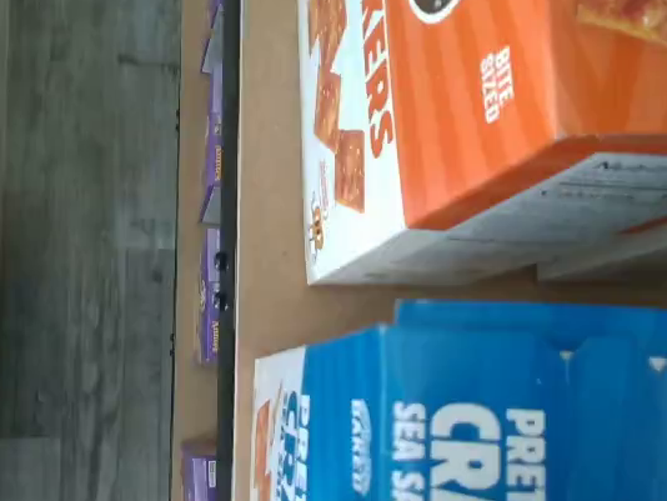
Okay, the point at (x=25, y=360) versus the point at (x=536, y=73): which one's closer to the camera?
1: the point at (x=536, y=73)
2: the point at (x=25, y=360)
1
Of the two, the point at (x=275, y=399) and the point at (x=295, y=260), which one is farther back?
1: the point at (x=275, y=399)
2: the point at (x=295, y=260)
2
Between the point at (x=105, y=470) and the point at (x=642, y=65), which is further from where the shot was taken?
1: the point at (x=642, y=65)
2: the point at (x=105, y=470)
2
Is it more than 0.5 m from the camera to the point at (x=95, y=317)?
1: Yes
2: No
1
